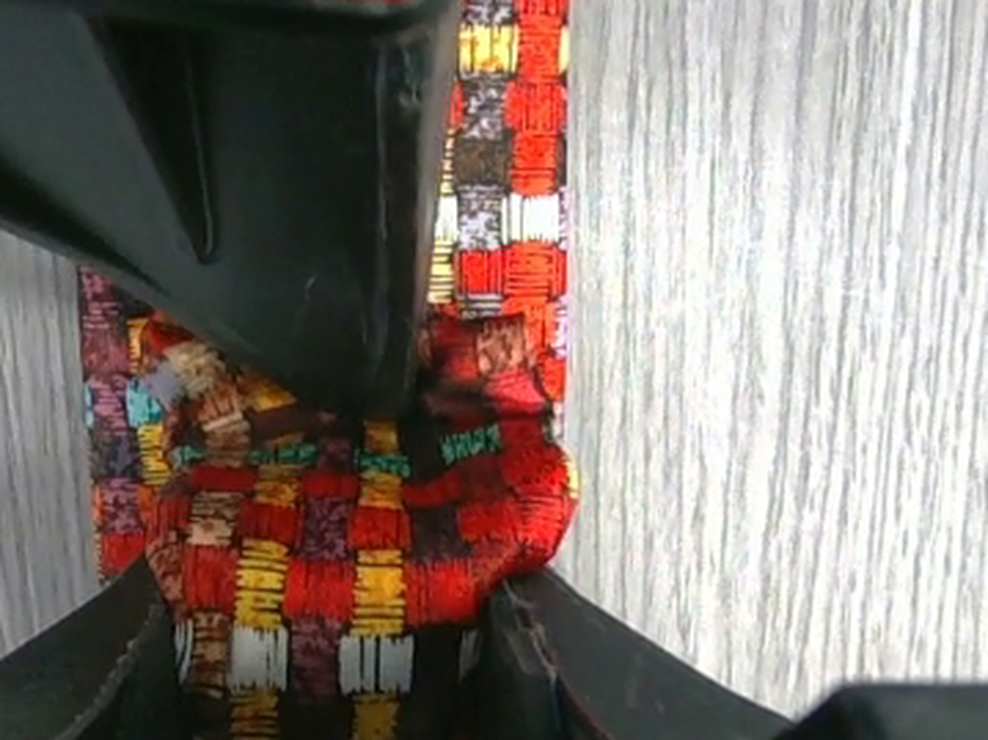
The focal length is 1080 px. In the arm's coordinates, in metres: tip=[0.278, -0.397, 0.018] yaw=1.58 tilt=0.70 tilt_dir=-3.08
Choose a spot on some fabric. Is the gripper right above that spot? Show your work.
Fabric: pixel (328, 551)
Going straight down, the gripper lands at: (347, 526)
Offset right in the image ≈ 0.000 m
Offset up in the image ≈ 0.009 m, ignoring height (the point only appears below the landing spot because of the viewpoint)
Image right, in the arm's axes = (cos(yaw), sin(yaw)) = (cos(1.58), sin(1.58)) = (-0.009, 1.000)
Image up, in the arm's axes = (-sin(yaw), cos(yaw)) = (-1.000, -0.009)
Move = offset right × image right + offset up × image up = 0.000 × (-0.009, 1.000) + 0.009 × (-1.000, -0.009) = (-0.009, 0.000) m
New position = tip + move = (0.278, -0.397) + (-0.009, 0.000) = (0.269, -0.397) m
Length of the move = √((-0.009)² + 0.000²) = 0.009 m
Lined up (within 0.02 m)? 0.009 < 0.02, so yes
